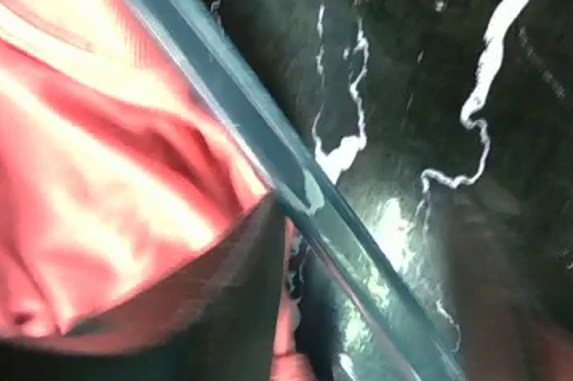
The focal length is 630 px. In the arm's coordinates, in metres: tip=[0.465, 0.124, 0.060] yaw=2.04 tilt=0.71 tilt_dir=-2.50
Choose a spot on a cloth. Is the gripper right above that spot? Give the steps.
Cloth: pixel (44, 172)
Spot straight below the gripper: (390, 163)
Error right in the picture ≈ -0.100 m
Error up in the picture ≈ 0.000 m
Picture right, in the arm's axes = (cos(yaw), sin(yaw)) = (cos(2.04), sin(2.04)) = (-0.452, 0.892)
Picture up, in the arm's axes = (-sin(yaw), cos(yaw)) = (-0.892, -0.452)
Move = error right × picture right + error up × picture up = -0.100 × (-0.452, 0.892) + 0.000 × (-0.892, -0.452) = (0.045, -0.089) m
Target = tip + move = (0.465, 0.124) + (0.045, -0.089) = (0.510, 0.035) m
Length of the move = √(0.045² + (-0.089)²) = 0.100 m
Lined up (within 0.02 m)? 0.100 ≥ 0.02, so no
